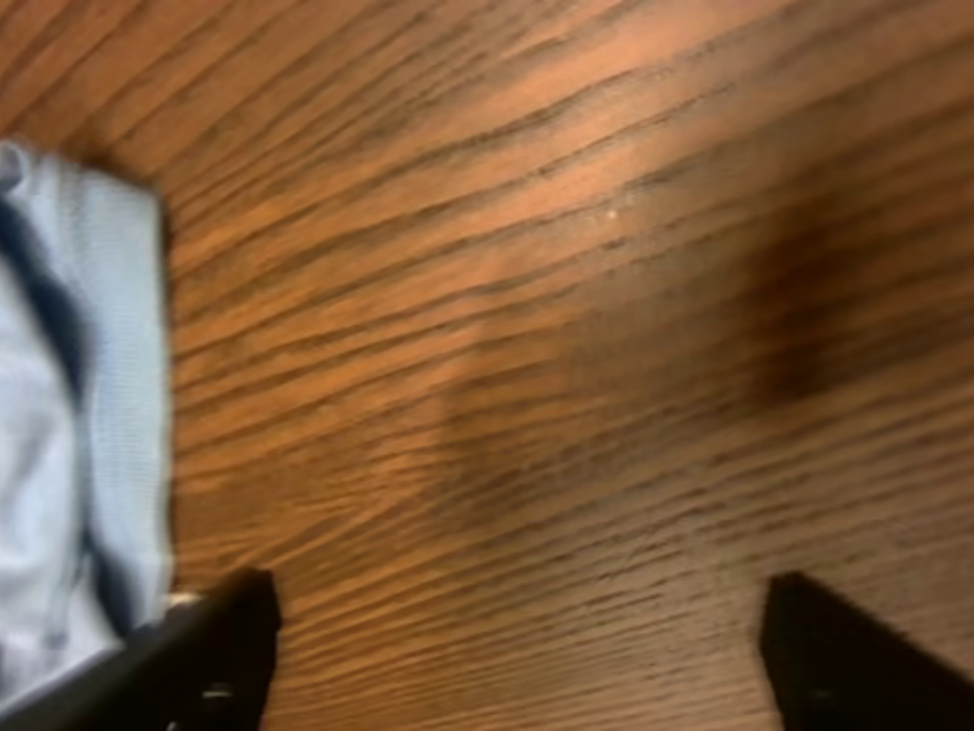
(1) Work out how far left or right the cloth at column 23, row 366 is from the claw. Measure in cm. Return JSON. Positive means right.
Solution: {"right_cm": -12.7}
(2) Vertical misalignment, gripper frame, to the cloth at column 23, row 366: how much and which way (cm)? Return JSON. Use signs: + is down.
Solution: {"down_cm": -0.1}
(3) How much further along its pointing direction must the tool tip go to reach the level of the cloth at column 23, row 366 (cm)? Return JSON.
Solution: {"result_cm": 7.8}
